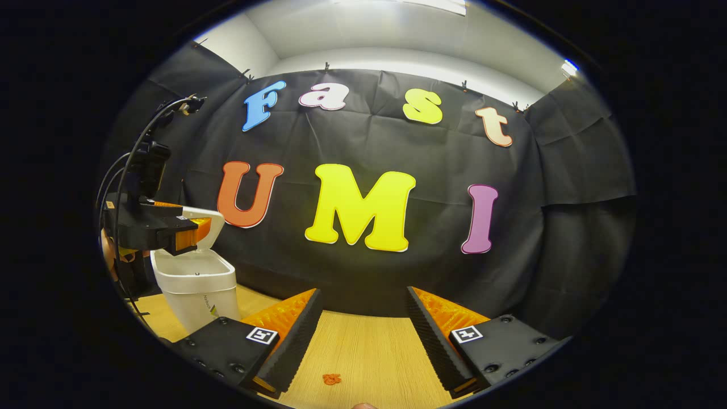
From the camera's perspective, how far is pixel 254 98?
641 millimetres

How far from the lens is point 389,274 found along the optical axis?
0.680 m

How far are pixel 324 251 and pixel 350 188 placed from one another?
0.295 meters

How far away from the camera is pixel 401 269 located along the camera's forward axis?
2.226 feet

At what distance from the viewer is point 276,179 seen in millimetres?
663

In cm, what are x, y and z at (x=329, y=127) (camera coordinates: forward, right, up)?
(70.0, -15.1, 39.6)

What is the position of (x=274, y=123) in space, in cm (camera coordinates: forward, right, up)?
(65.4, -40.1, 43.0)

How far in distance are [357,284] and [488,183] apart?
2.485 ft

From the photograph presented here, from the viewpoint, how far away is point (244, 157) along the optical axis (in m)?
0.653

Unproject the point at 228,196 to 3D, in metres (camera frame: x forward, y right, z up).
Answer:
(0.647, -0.603, 0.067)

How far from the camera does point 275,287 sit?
652 millimetres

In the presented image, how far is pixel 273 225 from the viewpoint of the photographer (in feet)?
2.170

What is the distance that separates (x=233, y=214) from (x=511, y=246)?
130.3 centimetres

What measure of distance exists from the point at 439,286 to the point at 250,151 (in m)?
1.054

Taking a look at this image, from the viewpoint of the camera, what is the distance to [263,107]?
2.135 ft

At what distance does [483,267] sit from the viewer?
67.7 cm

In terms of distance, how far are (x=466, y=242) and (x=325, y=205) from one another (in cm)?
59.5

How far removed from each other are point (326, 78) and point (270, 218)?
0.854 meters
